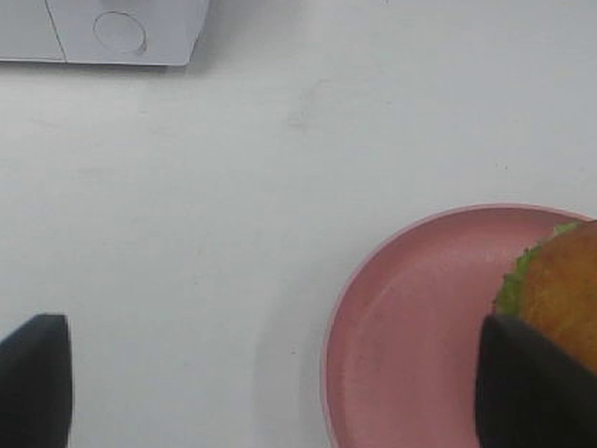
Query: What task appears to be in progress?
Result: The gripper appears to be picking up or placing a burger-like item at the dish.
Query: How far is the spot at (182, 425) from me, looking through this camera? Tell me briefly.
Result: From the viewpoint of this photo, the spot at (182, 425) is 371 mm away.
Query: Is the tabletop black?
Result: No, it is whitish.
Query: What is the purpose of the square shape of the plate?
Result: The plate is round, not square.
